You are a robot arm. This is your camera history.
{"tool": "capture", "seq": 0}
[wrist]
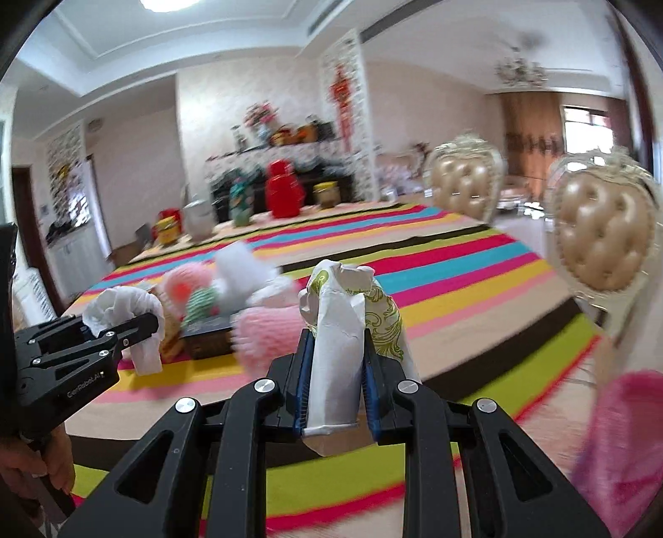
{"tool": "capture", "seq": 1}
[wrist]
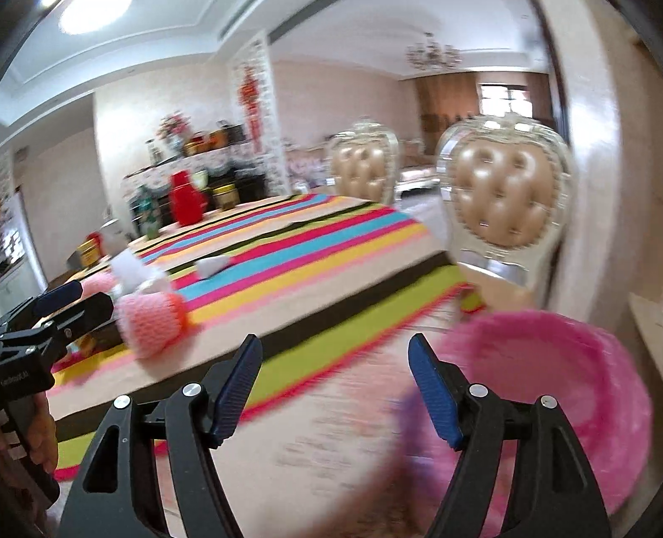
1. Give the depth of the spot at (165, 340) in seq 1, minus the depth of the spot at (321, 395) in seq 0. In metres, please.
0.179 meters
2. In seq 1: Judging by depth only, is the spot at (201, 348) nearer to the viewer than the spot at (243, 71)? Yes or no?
yes
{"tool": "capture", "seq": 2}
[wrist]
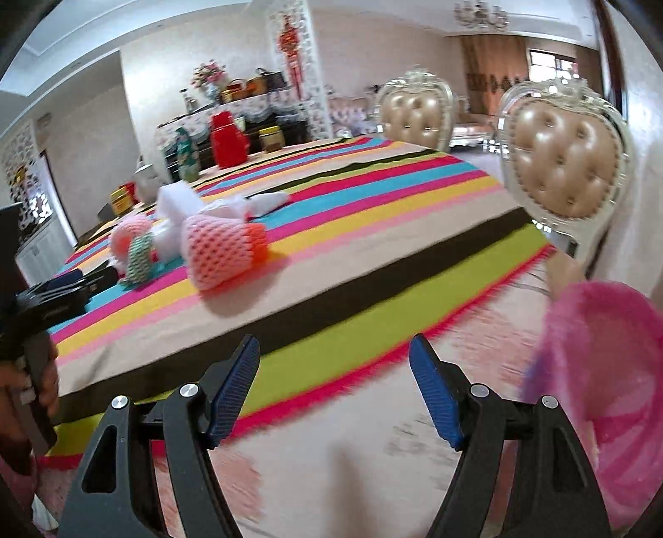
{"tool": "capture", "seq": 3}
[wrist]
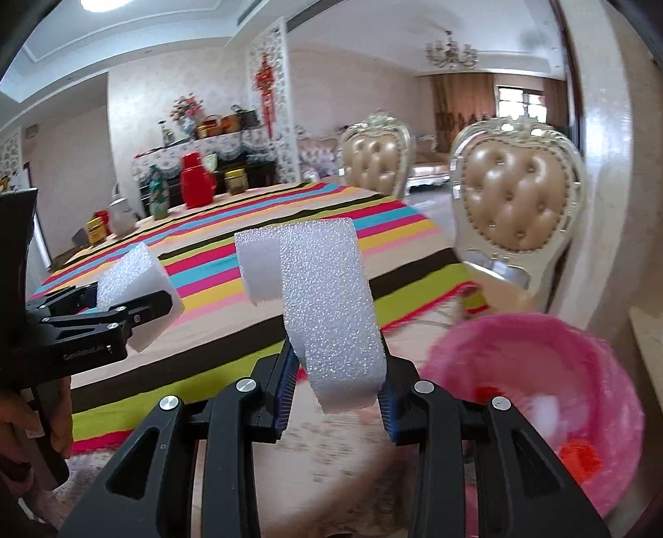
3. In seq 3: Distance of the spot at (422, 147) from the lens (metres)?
~4.555 meters
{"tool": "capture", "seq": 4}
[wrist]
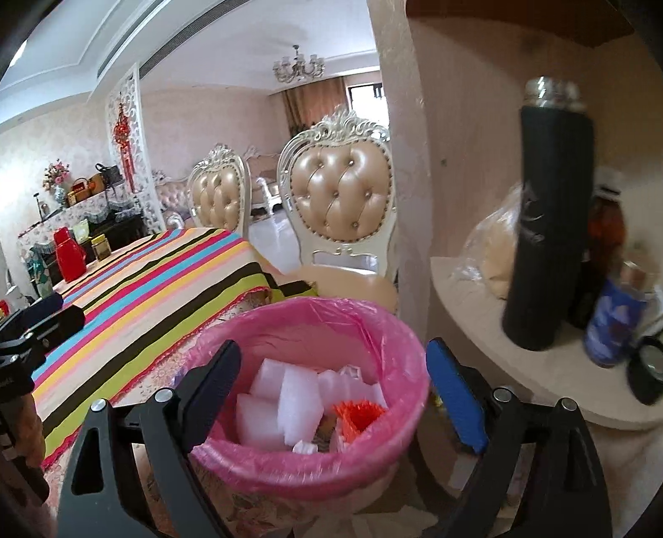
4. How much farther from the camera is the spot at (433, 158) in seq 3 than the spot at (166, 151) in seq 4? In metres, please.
1.656 meters
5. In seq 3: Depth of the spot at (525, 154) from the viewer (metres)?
~0.626 meters
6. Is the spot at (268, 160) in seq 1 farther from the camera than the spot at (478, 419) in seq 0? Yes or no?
yes
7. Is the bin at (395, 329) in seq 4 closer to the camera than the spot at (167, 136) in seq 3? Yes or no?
yes
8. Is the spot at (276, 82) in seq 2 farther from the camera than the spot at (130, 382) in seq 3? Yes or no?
yes
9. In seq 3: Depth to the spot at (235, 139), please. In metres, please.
~2.504 meters
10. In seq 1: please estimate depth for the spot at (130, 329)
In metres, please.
~0.226 meters
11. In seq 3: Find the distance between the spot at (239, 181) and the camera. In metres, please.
~1.033 meters
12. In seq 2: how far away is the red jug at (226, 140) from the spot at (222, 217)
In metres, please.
~0.749 meters
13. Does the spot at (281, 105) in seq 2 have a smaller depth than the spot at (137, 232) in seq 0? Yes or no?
yes
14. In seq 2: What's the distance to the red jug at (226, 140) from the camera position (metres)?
~0.863 meters
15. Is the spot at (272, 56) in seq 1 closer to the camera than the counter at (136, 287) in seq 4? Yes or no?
no
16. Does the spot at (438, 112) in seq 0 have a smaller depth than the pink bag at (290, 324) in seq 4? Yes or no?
no
